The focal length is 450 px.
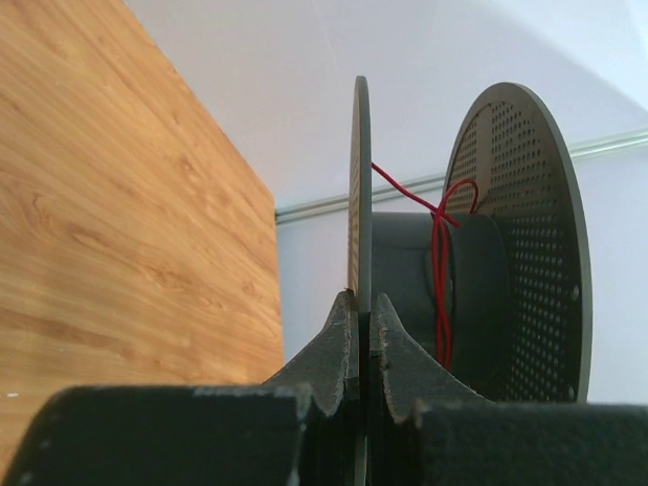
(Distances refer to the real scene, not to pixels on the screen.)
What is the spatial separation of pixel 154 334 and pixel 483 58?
2.143ft

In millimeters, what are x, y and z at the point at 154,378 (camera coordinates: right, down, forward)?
(-181, 146, 504)

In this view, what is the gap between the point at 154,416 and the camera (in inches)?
1.31

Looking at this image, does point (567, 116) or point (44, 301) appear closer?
point (44, 301)

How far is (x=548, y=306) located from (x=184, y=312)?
0.52 m

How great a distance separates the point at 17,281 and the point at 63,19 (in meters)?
0.29

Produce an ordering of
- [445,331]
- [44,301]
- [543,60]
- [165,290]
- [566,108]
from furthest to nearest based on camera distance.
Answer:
[566,108] > [543,60] > [165,290] > [44,301] > [445,331]

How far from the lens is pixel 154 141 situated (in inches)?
23.98

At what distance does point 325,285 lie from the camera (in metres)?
1.03

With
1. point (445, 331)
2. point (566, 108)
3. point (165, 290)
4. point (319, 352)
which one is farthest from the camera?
point (566, 108)

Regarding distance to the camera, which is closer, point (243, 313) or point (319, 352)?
point (319, 352)

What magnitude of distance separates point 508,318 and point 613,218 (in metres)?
0.92

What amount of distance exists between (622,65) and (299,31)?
1.936ft

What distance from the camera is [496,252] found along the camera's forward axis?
0.573 feet

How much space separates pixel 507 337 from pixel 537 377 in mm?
25

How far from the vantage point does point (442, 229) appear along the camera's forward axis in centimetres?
18.7

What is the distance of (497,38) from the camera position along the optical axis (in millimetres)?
708

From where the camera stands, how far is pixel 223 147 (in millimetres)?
836

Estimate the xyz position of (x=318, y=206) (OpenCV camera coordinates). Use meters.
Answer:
(-0.010, -0.086, 1.099)

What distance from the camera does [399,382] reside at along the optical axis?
3.06 inches

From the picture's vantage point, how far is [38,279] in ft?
1.27

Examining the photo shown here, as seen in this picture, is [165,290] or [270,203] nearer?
[165,290]

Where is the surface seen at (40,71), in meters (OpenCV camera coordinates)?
(-0.258, -0.156, 0.441)
